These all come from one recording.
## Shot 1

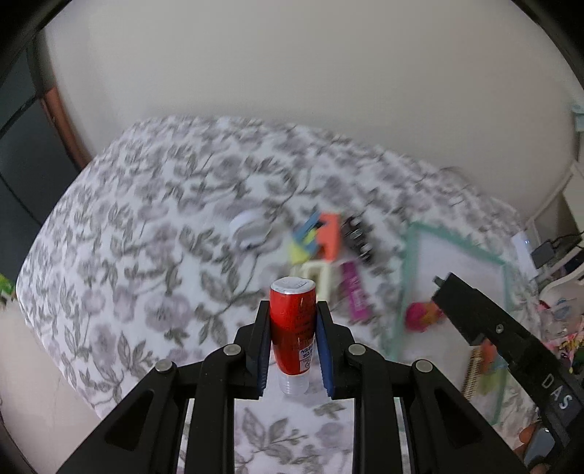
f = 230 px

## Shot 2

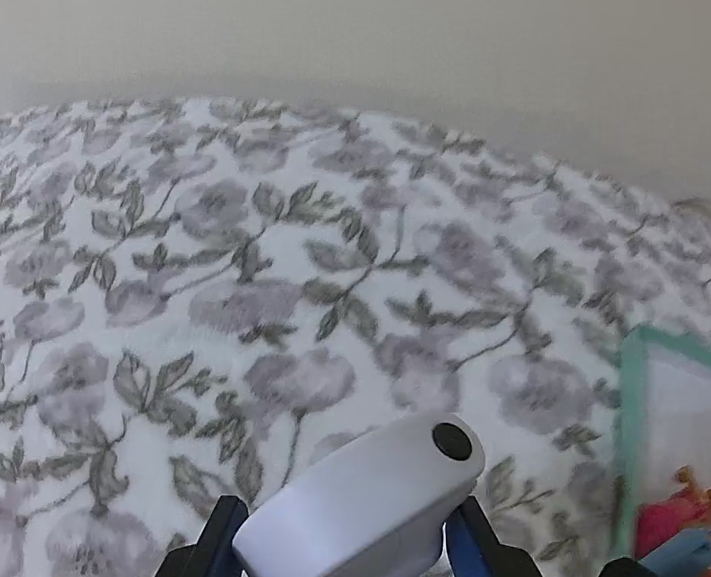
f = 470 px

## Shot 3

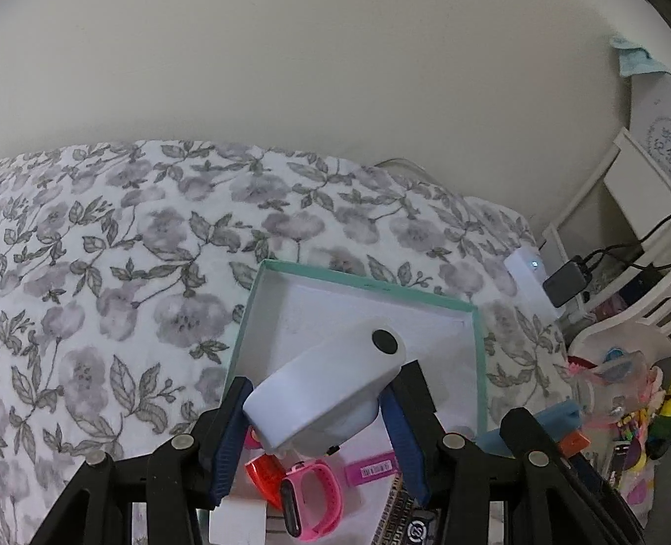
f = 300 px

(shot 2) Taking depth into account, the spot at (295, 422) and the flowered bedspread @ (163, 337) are 11 cm apart.
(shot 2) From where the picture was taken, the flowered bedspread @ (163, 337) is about 30 cm away.
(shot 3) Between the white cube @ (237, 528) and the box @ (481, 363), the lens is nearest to the white cube.
